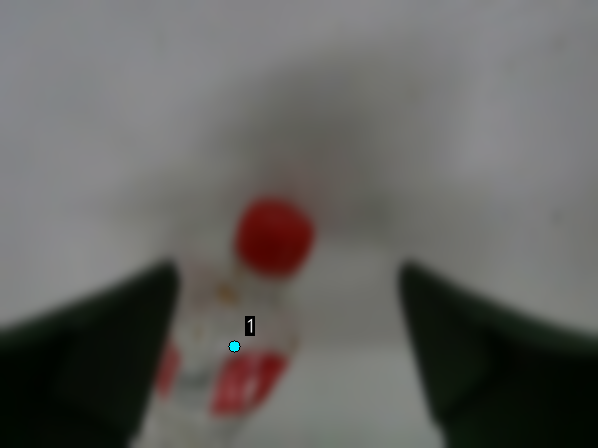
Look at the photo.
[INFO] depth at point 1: 0.155 m.
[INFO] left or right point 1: Left.
